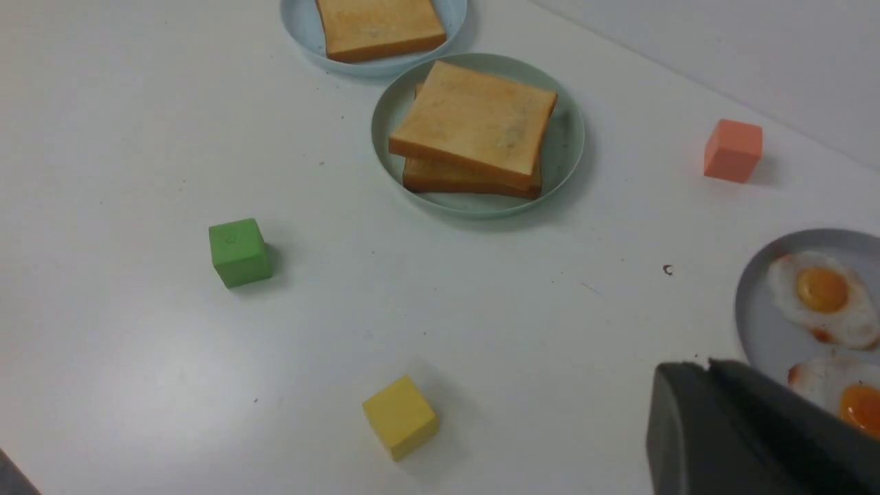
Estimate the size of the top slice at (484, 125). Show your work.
Actual size ≈ 10.9 cm
Endpoints: (413, 105), (540, 141)
Size in the image = √((540 − 413)² + (141 − 105)²) = 132 px
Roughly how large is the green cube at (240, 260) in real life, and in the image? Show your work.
Actual size ≈ 4.7 cm
Endpoints: (231, 222), (246, 283)
Size in the image = √((246 − 231)² + (283 − 222)²) = 63 px
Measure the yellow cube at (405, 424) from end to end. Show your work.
Actual size ≈ 4.5 cm
Endpoints: (382, 389), (419, 446)
Size in the image = √((419 − 382)² + (446 − 389)²) = 68 px
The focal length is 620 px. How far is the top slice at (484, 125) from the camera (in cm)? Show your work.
Distance = focal length × actual size / size in the image = 620 × 10.9 / 132 = 51.2 cm
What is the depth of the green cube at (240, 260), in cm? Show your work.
Distance = focal length × actual size / size in the image = 620 × 4.7 / 63 = 46.3 cm
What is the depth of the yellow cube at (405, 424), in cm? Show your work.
Distance = focal length × actual size / size in the image = 620 × 4.5 / 68 = 41.0 cm
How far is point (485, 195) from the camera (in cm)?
52.6
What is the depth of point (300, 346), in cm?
45.6
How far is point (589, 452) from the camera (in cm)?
42.0
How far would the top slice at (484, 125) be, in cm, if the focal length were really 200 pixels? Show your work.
Distance = focal length × actual size / size in the image = 200 × 10.9 / 132 = 16.5 cm
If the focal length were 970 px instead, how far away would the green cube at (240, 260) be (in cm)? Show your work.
Distance = focal length × actual size / size in the image = 970 × 4.7 / 63 = 72.4 cm
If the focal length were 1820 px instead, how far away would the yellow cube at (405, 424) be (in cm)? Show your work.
Distance = focal length × actual size / size in the image = 1820 × 4.5 / 68 = 120.4 cm
